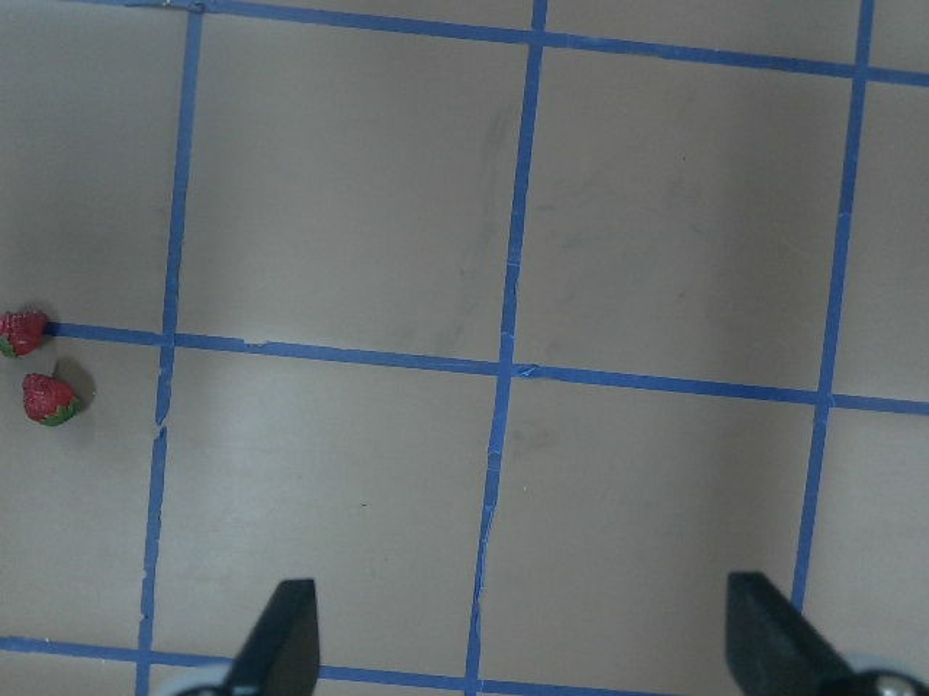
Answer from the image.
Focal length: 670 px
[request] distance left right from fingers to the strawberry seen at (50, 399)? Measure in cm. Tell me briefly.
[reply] Around 29.8 cm left.
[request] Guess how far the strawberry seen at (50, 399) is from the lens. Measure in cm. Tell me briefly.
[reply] Maybe 45.6 cm.
